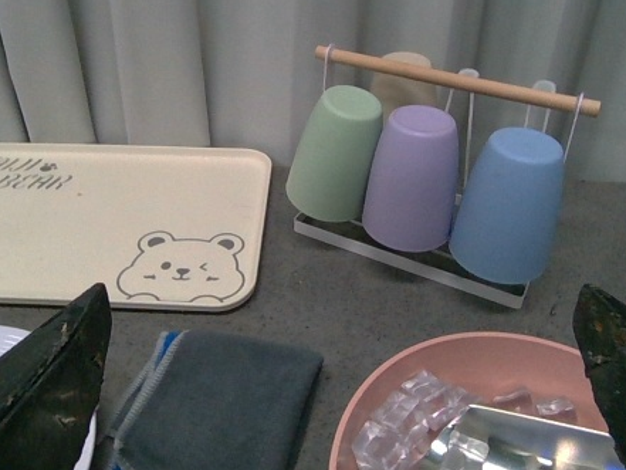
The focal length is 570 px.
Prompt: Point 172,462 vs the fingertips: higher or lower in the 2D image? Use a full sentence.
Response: Point 172,462 is lower in the 2D image.

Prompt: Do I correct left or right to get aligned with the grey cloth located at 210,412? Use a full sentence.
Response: With respect to the fingers, the grey cloth located at 210,412 is located on the left.

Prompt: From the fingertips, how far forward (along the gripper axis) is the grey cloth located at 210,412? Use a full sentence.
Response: Counting only the direction the gripper points, the grey cloth located at 210,412 is ahead of the jaw tips by 0.172 metres.

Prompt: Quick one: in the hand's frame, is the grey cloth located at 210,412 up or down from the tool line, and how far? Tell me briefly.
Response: It's 0.262 metres down in the gripper's frame.

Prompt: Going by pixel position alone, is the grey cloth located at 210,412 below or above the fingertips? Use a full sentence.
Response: The grey cloth located at 210,412 appears below the fingertips in the picture.

